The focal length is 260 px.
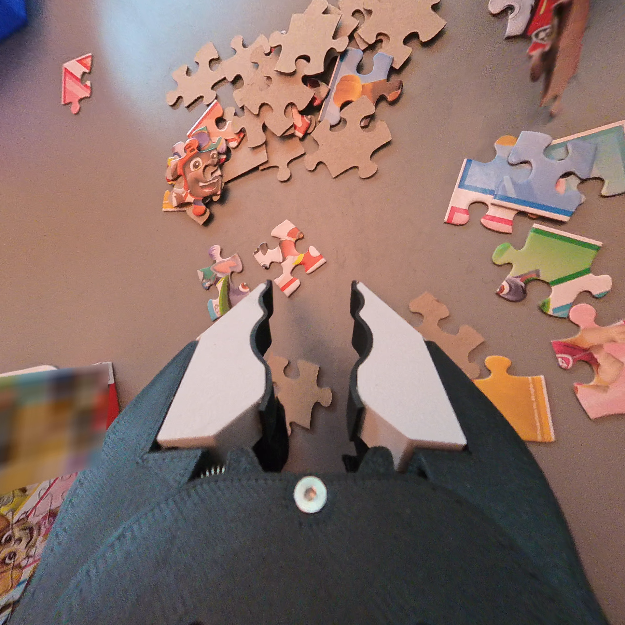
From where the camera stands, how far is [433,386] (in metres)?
0.075

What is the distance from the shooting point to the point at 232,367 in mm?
82

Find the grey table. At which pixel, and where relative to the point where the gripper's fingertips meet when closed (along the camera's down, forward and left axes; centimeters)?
(84, 236), offset (-4.8, 6.7, 19.0)

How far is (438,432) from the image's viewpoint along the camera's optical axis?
0.064 meters

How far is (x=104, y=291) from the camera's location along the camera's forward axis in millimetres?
210

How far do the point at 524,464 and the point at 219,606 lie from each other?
64 millimetres

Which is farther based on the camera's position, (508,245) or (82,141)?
(82,141)

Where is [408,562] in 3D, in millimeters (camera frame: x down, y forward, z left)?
(39, 41, -15)

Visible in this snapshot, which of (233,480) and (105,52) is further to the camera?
(105,52)

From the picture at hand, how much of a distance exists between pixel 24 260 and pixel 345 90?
0.304m

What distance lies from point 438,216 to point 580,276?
0.237 feet

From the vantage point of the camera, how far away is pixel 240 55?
184 mm

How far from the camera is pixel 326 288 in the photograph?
0.162 metres

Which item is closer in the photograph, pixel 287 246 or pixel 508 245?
pixel 508 245

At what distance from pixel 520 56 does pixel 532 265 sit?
111 mm

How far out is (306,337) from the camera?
0.537ft

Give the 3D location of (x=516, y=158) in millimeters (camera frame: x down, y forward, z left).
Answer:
(-80, 136, -106)

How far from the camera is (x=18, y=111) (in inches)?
9.75
